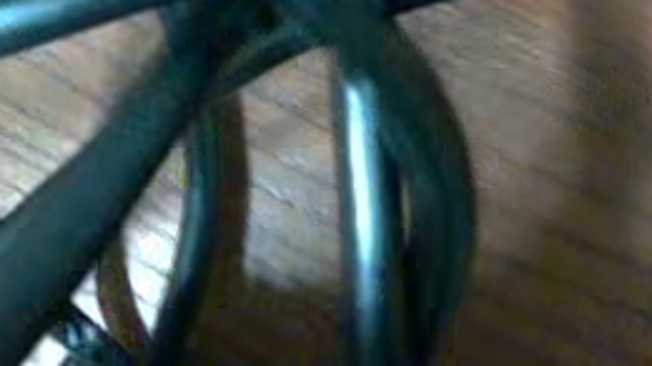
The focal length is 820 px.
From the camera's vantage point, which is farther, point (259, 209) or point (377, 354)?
point (259, 209)

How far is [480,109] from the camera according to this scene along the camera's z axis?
4.10 inches

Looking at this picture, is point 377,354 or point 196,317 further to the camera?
point 196,317

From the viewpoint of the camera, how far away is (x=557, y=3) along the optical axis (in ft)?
0.339

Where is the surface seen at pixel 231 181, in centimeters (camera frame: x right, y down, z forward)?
(-1.3, 0.0, 10.9)

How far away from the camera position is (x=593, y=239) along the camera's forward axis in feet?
0.333

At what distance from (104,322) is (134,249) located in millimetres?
11

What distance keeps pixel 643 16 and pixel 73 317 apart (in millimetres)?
82

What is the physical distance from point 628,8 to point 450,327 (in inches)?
1.73

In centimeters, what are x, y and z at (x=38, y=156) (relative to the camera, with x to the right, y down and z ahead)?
(-4.2, -0.4, 11.4)

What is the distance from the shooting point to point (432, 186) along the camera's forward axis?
82 mm

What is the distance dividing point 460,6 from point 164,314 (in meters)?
0.055

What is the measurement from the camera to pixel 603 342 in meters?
0.101

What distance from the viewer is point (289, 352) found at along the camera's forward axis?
106 mm

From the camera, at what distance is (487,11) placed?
10.5 cm

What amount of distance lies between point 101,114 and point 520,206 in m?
0.057

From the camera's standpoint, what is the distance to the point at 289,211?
10.7 centimetres

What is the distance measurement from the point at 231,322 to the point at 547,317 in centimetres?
3.9

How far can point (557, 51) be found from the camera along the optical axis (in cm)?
10.3

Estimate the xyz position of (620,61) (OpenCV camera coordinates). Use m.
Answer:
(0.035, -0.015, 0.102)
